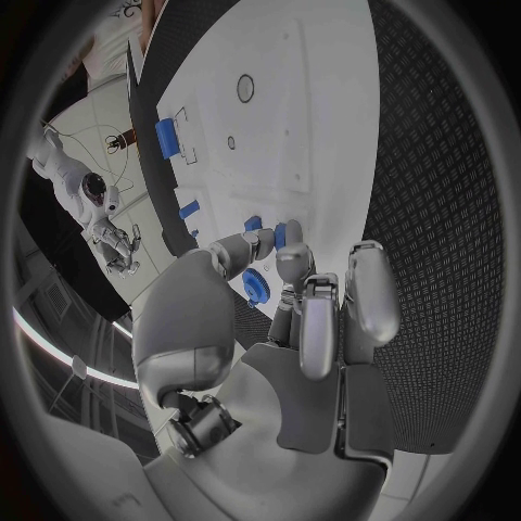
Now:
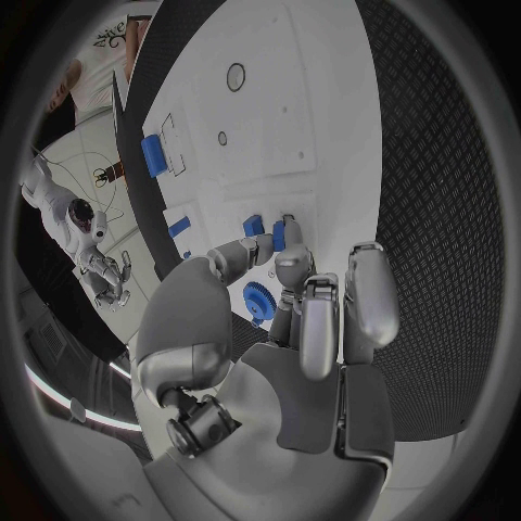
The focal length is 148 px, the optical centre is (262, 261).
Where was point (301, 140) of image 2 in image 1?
[299, 163]
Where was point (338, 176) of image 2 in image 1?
[329, 200]
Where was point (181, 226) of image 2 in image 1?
[191, 208]
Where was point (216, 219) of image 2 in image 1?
[223, 210]
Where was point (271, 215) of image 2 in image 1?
[270, 220]
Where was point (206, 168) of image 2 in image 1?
[216, 164]
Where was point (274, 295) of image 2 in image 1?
[268, 282]
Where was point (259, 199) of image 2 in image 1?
[261, 204]
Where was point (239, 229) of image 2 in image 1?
[241, 225]
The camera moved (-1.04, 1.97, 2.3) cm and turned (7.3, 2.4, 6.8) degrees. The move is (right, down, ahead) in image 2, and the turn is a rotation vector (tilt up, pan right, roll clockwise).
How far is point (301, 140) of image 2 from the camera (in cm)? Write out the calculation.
Same point in image 1: (299, 163)
Lens distortion: too large to triangulate
Depth by eye ≈ 9.3 cm
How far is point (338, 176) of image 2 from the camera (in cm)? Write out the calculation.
Same point in image 1: (329, 200)
Lens distortion: too large to triangulate
Depth by eye ≈ 9.6 cm
